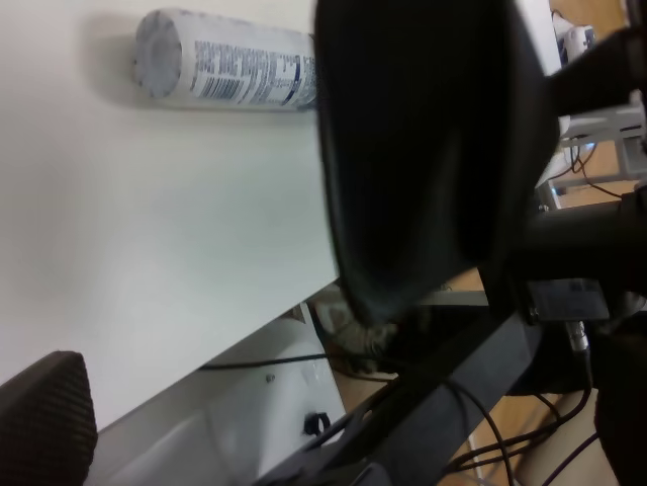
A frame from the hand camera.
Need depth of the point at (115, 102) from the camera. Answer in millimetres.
327mm.
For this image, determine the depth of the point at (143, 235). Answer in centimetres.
33.6cm.
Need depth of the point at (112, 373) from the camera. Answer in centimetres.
32.1cm.
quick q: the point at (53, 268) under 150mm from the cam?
No.
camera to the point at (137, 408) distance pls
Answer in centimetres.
33.2cm.
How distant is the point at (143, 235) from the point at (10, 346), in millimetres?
86mm.
